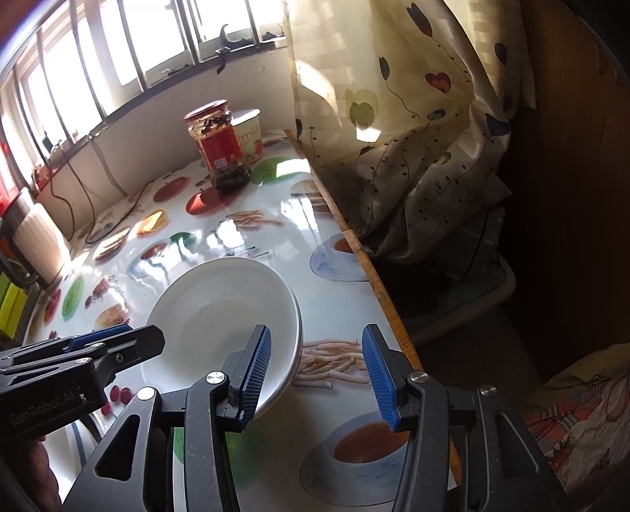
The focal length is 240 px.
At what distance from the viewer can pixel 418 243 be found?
40.9 centimetres

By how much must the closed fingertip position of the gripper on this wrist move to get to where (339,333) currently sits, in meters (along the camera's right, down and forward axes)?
(0.017, 0.012, 0.045)

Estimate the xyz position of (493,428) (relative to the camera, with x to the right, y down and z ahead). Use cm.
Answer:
(5.3, 4.8, 4.5)

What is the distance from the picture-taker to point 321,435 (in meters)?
0.131

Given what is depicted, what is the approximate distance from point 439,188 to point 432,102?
0.161 metres

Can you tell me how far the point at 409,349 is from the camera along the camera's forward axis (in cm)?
15.9

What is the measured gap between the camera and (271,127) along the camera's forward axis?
0.496 m

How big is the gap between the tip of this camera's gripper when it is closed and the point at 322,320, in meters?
0.055

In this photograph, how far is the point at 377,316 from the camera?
0.178 metres

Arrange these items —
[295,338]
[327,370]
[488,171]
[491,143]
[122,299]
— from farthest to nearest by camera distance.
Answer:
[488,171] → [491,143] → [122,299] → [327,370] → [295,338]

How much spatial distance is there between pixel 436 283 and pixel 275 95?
578 millimetres

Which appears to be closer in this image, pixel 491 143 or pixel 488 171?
pixel 491 143

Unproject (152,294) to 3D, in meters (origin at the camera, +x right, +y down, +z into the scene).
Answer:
(-0.189, 0.031, 0.235)

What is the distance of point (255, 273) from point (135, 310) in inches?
7.68

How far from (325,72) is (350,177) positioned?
0.211 meters

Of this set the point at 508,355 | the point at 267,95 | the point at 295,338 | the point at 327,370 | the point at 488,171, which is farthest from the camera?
the point at 508,355

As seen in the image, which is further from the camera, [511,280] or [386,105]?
[511,280]

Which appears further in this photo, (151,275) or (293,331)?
(151,275)

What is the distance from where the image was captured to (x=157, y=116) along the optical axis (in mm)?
395

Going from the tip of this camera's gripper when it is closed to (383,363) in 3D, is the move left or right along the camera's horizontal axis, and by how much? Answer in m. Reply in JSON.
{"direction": "right", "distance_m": 0.025}

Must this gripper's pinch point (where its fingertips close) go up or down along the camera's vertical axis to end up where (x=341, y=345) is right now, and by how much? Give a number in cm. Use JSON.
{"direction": "down", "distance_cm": 2.0}

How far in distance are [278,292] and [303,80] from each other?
42.2cm

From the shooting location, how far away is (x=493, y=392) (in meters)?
0.060

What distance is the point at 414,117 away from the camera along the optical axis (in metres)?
0.326

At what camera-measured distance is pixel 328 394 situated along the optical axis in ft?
0.486

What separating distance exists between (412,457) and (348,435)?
0.338ft

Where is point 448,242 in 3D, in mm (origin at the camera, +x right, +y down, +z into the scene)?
(282, -55, 455)
